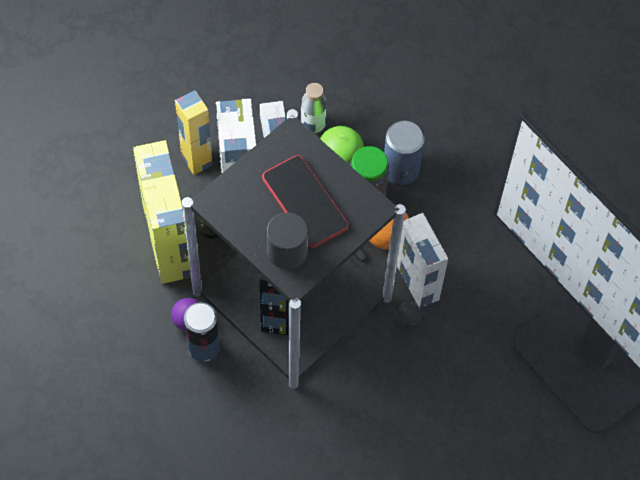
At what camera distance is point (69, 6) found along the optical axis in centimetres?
297.6

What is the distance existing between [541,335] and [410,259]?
0.859 ft

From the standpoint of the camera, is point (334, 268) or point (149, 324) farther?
point (149, 324)

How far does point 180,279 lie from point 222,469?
348 millimetres

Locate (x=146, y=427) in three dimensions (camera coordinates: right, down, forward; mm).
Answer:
(-285, 308, 2615)

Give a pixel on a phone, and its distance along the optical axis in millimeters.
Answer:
[305,199], 2422 millimeters

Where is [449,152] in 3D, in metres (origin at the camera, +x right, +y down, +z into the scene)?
(0.232, -0.157, 2.856)

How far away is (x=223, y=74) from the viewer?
291.7 centimetres

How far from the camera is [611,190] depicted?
2829 mm

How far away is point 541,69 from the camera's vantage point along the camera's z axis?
2937 millimetres

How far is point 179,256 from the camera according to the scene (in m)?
2.652

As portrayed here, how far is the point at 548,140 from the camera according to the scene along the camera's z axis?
233.1 centimetres

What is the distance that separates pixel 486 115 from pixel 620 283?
592 millimetres

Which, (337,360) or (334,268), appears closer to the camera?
(334,268)

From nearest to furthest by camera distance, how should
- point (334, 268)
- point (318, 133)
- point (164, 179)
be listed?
1. point (334, 268)
2. point (164, 179)
3. point (318, 133)

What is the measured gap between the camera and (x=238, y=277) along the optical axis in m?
2.722

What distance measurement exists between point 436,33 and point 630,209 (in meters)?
0.493

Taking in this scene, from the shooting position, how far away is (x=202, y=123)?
2.686 metres

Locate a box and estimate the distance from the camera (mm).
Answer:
(194,132), 2697 mm
